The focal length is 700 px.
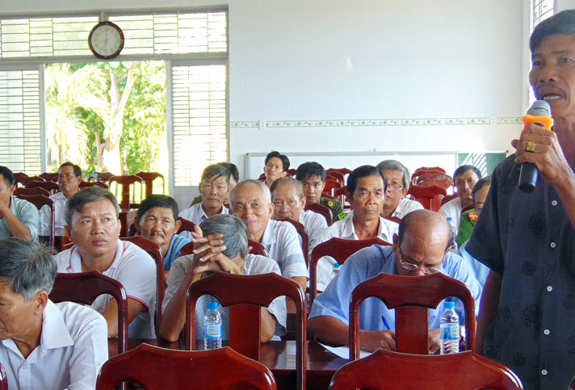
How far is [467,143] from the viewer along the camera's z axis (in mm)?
8167

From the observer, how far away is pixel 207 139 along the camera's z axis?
893 centimetres

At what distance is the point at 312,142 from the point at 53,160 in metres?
7.73

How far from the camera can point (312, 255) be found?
3.08m

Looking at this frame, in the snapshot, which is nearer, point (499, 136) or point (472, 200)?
point (472, 200)

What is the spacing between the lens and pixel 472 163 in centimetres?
804

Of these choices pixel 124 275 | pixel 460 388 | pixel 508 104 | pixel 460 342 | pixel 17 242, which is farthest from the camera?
pixel 508 104

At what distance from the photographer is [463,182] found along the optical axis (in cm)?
503

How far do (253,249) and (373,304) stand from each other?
84 cm

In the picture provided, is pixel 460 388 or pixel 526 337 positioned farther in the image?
pixel 526 337

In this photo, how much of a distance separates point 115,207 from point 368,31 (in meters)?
5.87

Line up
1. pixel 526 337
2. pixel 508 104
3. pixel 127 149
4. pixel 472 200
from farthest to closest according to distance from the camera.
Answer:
1. pixel 127 149
2. pixel 508 104
3. pixel 472 200
4. pixel 526 337

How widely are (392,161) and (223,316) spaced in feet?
8.46

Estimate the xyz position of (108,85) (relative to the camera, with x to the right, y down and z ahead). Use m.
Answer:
(-3.61, -2.21, 14.39)

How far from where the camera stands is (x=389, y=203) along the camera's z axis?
15.4 ft

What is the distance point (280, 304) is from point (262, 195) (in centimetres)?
111

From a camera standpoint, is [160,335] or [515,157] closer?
[515,157]

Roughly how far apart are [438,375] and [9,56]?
8978 mm

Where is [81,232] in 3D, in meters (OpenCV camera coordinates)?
(-0.82, 0.15, 2.85)

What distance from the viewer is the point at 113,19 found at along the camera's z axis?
8749 mm

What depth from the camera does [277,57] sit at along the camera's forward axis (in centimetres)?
840

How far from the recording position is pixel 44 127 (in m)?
9.19

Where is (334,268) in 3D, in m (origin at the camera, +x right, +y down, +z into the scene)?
(0.23, 0.36, 3.46)
